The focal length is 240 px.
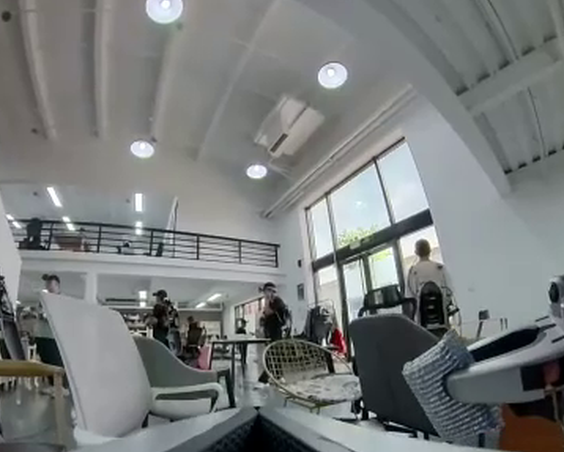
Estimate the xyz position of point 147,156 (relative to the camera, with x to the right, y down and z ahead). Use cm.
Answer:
(-314.6, -180.5, 524.9)

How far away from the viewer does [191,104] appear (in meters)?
5.01

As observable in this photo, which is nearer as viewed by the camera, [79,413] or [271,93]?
[79,413]

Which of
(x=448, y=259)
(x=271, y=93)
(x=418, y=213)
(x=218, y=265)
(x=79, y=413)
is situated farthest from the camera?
(x=218, y=265)

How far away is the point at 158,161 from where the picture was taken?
580.6 cm

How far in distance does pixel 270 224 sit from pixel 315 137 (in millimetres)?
2733

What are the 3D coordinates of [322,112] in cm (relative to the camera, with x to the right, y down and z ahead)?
(91.5, -255.9, 534.9)

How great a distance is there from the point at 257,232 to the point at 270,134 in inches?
107.30

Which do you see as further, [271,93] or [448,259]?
[271,93]

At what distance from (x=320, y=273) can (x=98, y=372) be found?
5.70 meters

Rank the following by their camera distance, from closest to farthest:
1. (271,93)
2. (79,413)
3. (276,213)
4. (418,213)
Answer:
(79,413) → (418,213) → (271,93) → (276,213)

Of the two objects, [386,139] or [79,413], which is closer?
[79,413]

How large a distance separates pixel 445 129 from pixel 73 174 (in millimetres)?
7674

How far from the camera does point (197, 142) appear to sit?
595.9cm

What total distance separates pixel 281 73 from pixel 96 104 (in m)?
3.95

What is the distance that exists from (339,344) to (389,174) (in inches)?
138.81

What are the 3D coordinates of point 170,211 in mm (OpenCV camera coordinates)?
(-3040, -490, 6214)

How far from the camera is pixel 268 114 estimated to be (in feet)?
16.61

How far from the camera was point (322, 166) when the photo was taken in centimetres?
549.1

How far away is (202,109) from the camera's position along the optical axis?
5.16 meters

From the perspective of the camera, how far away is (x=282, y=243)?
686.7 cm

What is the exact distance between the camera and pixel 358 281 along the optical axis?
4.89m

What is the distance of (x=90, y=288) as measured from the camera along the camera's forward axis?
13.844 ft
